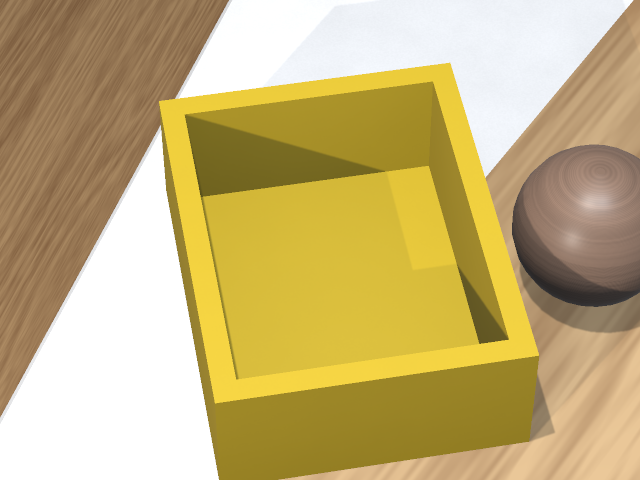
[INFO] the tray at column 345, row 275 camera distance: 787 mm
[INFO] the ball at column 582, row 225 camera distance: 742 mm
[INFO] the point at column 418, row 134 camera distance: 806 mm
[INFO] the point at column 592, row 174 camera distance: 747 mm
